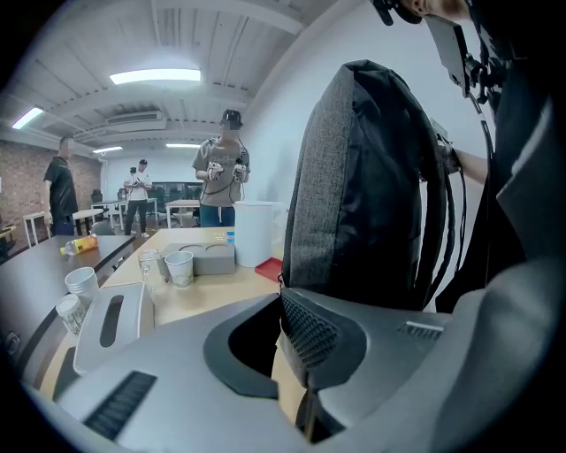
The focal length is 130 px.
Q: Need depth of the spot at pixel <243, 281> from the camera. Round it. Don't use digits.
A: thirty-eight centimetres
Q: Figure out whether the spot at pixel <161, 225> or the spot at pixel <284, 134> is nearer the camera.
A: the spot at pixel <284, 134>
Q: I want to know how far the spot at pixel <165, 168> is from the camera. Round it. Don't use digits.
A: three hundred forty-seven centimetres
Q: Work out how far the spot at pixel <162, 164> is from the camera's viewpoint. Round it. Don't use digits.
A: three hundred thirty-six centimetres
